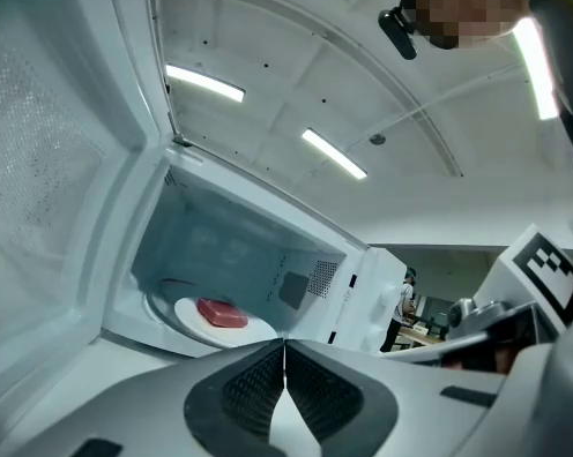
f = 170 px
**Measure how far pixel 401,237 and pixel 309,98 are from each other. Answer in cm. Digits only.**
286.9

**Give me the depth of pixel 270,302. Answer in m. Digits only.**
0.415

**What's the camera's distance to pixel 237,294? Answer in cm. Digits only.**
42.0

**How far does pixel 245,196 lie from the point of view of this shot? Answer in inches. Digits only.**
8.1

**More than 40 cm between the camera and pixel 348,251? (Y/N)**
N

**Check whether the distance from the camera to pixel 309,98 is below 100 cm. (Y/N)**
N

